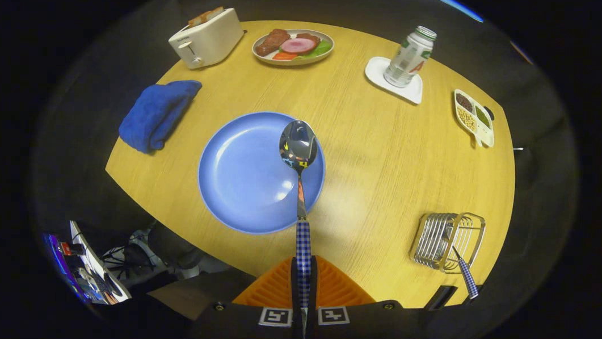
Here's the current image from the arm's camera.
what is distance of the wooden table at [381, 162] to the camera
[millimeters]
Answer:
About 300 mm.
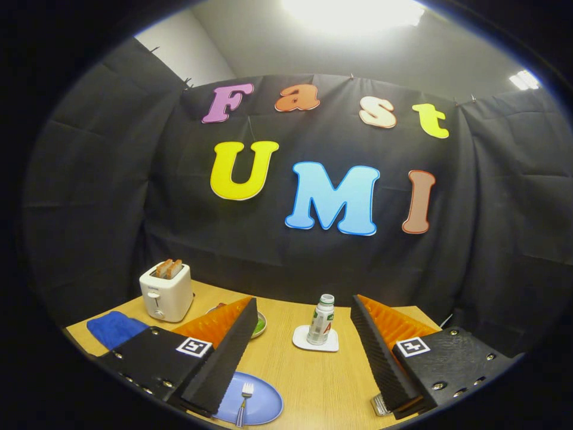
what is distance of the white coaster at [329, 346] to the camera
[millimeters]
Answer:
About 439 mm.
